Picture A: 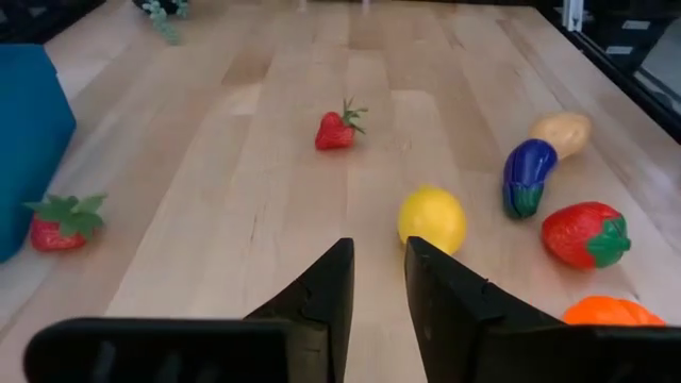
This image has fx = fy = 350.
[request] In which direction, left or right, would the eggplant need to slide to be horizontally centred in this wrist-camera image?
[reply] left
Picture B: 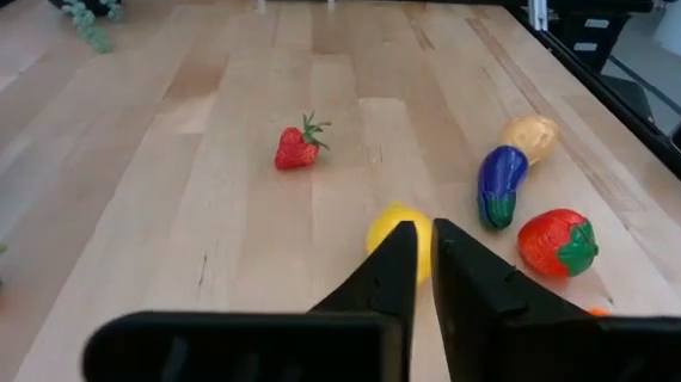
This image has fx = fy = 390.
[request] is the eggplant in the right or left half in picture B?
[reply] right
